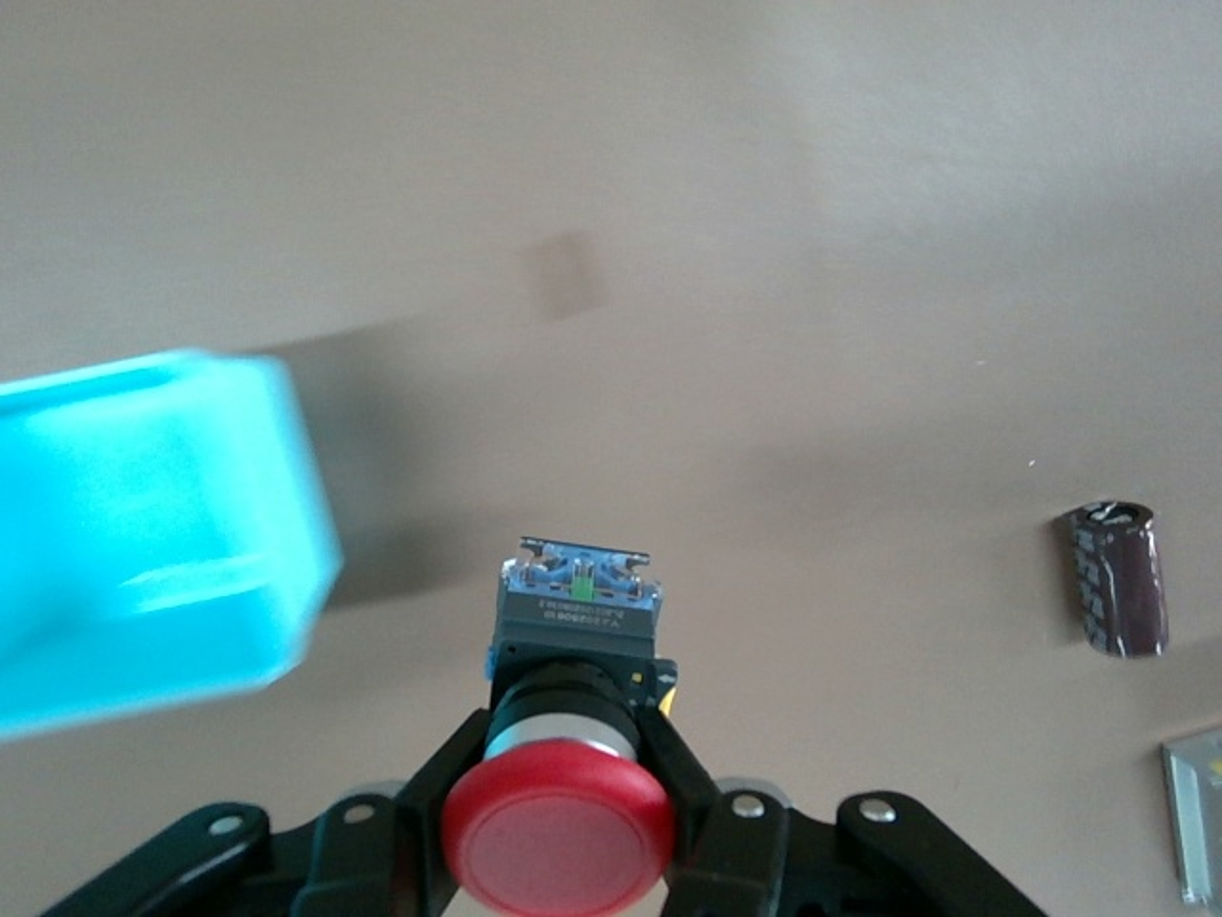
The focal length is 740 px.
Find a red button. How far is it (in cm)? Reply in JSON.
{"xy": [558, 830], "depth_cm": 11.4}
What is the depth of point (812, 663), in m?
0.33
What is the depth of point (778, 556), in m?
0.32
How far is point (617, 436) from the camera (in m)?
0.30
